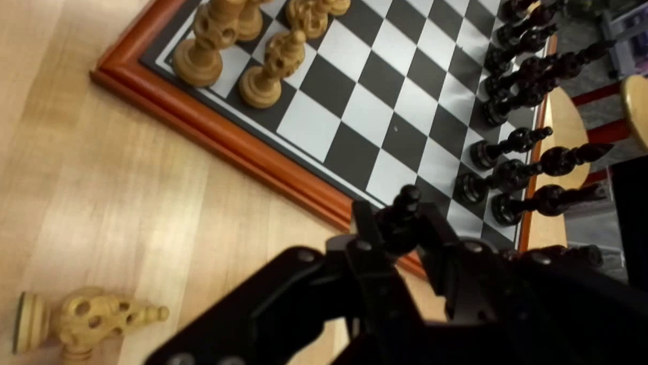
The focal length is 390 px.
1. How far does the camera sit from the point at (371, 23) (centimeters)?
34 centimeters.
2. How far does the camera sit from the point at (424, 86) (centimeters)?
35 centimeters.
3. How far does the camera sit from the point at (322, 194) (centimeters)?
27 centimeters.
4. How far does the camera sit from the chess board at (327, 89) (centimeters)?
30 centimeters.
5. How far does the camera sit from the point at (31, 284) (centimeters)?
20 centimeters.
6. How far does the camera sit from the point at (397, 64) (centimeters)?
34 centimeters.
